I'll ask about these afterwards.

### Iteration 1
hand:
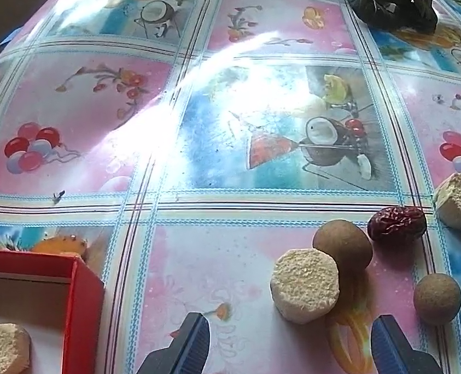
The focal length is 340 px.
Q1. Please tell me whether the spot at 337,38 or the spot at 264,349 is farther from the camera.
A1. spot at 337,38

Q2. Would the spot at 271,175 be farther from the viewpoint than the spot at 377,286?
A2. yes

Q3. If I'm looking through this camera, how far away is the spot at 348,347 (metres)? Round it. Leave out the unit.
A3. 0.12


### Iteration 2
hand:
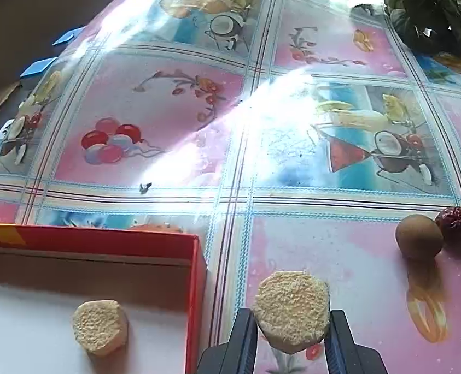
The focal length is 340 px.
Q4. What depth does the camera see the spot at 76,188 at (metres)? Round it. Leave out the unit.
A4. 0.22

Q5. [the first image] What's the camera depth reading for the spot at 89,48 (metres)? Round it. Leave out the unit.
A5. 0.25


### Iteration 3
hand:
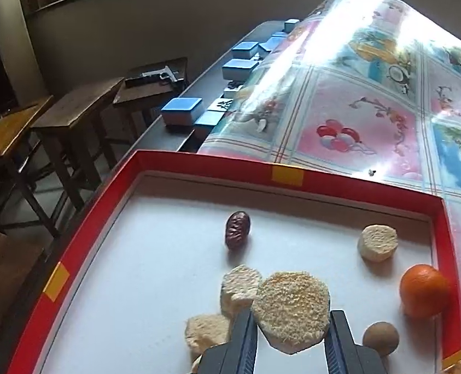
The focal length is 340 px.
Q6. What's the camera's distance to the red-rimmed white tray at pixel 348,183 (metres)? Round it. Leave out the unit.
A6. 0.25

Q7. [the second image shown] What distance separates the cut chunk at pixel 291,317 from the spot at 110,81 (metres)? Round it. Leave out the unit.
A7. 0.24

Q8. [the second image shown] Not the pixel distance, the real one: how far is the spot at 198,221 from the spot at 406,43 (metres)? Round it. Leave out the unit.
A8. 0.30

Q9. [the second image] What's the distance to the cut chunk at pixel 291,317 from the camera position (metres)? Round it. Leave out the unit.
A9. 0.10

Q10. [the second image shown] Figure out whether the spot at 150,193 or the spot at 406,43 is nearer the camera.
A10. spot at 150,193

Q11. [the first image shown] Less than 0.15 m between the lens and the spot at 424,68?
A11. no

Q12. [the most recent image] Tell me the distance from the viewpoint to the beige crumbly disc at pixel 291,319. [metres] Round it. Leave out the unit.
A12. 0.10

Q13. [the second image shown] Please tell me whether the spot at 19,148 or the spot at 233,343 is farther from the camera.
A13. spot at 19,148

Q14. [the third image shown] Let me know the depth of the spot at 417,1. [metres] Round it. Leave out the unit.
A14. 0.99

